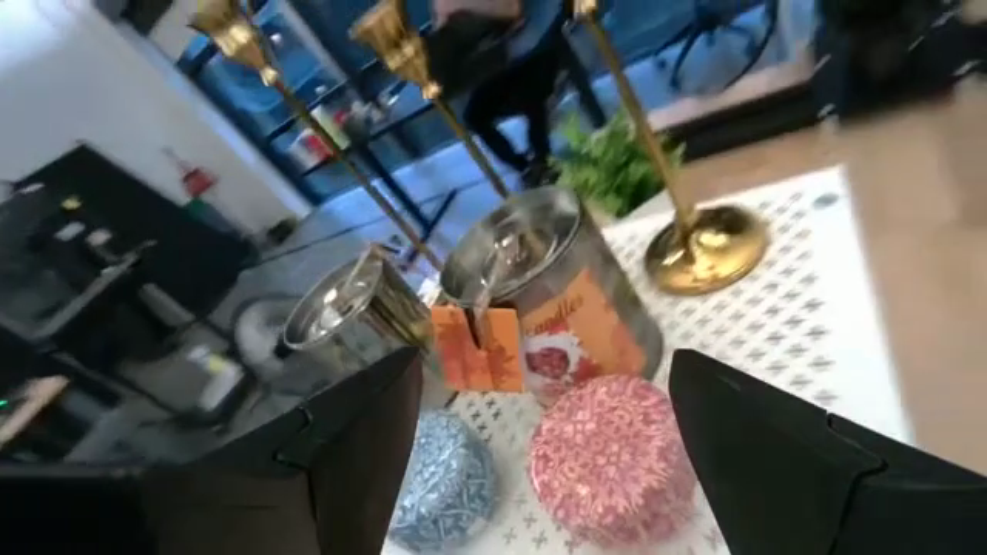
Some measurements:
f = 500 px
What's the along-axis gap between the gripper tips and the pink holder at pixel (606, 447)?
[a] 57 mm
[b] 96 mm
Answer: a
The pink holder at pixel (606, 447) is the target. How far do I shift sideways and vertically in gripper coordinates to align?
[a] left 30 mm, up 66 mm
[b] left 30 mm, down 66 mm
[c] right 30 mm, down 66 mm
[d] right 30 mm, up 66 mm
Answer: c
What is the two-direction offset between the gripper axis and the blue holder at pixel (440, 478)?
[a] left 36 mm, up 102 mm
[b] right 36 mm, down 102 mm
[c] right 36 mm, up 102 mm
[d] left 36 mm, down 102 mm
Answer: d
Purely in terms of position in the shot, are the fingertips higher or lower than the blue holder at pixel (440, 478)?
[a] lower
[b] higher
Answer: b
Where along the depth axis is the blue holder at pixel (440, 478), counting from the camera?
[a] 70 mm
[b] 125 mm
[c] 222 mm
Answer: c
